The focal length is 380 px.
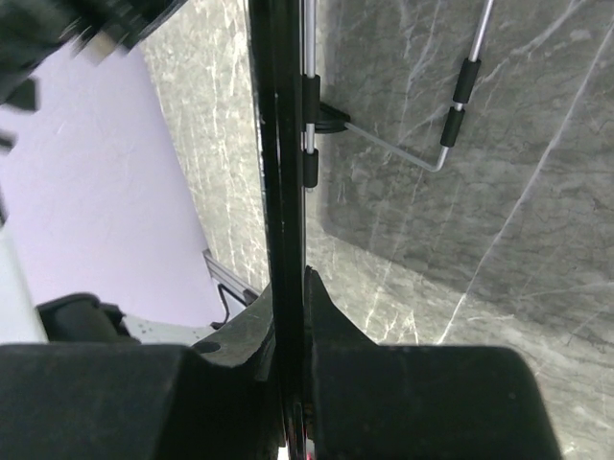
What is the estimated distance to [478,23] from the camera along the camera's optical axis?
22.2cm

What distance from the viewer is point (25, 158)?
64.7 centimetres

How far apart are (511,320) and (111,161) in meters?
0.729

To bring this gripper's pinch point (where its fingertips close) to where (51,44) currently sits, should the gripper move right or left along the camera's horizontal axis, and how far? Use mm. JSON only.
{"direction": "left", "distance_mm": 134}

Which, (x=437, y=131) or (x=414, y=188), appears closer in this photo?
(x=437, y=131)

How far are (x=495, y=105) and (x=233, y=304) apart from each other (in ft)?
2.418

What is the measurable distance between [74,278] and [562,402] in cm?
81.4

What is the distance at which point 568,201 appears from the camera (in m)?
0.224

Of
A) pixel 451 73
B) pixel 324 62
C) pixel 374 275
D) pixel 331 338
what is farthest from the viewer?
pixel 374 275

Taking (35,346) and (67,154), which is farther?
(67,154)

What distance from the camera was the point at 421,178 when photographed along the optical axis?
30.4 cm

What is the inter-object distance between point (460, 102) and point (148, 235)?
730mm

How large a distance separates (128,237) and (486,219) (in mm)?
729

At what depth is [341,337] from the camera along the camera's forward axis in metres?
0.081

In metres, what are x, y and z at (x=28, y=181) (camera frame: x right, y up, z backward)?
(-0.505, 0.082, -0.658)

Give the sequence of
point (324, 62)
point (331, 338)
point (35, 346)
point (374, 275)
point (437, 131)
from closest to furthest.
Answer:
point (35, 346) < point (331, 338) < point (437, 131) < point (324, 62) < point (374, 275)

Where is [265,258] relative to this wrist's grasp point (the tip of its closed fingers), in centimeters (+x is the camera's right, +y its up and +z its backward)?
(-7.7, -3.2, -48.0)

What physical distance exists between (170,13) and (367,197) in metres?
0.231

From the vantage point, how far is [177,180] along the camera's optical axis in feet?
2.684

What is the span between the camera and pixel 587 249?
0.745 ft

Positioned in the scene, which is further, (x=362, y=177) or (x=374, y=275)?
(x=374, y=275)

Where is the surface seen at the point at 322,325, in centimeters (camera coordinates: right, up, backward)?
(0.2, -2.3, -8.8)

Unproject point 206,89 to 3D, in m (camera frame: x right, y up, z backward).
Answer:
(-0.155, 0.199, -0.538)

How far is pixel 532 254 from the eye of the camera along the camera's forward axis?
10.08 inches

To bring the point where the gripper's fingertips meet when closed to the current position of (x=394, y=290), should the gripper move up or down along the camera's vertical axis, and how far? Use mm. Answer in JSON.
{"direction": "down", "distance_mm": 47}

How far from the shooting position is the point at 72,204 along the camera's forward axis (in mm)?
709

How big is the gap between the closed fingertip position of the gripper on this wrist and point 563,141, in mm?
174
